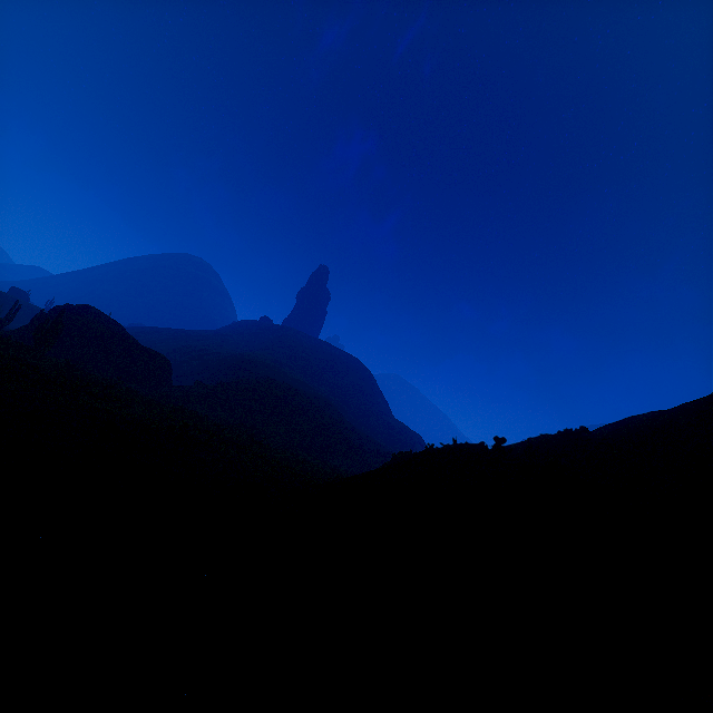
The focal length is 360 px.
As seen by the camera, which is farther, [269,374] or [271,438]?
[269,374]

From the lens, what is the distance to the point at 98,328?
30109mm

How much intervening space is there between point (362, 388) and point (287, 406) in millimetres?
39185

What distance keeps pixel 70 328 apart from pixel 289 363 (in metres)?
38.3

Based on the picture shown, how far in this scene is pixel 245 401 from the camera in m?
35.0

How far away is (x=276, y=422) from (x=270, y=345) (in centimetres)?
4074

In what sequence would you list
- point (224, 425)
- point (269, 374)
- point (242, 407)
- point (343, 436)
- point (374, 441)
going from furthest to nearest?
point (374, 441), point (269, 374), point (343, 436), point (242, 407), point (224, 425)

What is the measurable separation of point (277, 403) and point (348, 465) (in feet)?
32.0

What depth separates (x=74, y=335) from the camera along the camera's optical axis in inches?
1129

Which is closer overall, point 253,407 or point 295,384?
point 253,407

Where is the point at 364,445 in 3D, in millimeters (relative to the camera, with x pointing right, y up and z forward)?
(1050, -11133, 44812)

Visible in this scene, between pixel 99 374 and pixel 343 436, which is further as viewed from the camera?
pixel 343 436

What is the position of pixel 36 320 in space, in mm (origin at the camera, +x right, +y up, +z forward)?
(-26013, 2941, 28953)

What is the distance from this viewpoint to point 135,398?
700 inches

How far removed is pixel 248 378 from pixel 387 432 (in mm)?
31461

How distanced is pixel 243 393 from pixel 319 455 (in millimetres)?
9942

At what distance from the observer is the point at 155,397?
25719mm

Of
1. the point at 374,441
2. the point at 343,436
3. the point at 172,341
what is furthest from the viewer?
the point at 172,341

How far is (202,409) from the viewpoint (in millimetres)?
29016

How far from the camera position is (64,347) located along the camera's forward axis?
92.3 feet

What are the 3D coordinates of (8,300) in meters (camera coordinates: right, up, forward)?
(-56.06, 9.06, 57.41)

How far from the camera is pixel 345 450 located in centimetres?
3881

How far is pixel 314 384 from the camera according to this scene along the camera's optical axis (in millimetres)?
63969
